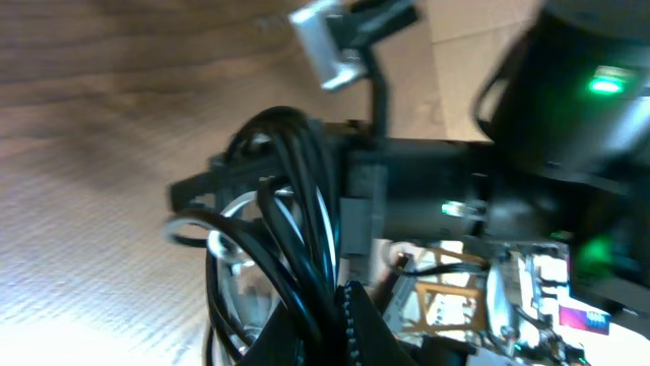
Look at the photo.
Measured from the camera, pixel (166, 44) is 0.259 m away.
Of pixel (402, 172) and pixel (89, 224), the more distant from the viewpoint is pixel (89, 224).
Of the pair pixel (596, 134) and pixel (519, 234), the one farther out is pixel (519, 234).
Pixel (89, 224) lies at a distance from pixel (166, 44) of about 0.147 m.
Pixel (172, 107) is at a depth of 0.264 m.
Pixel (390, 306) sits 0.528 m from the camera.
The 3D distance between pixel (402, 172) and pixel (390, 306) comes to 0.432 m.
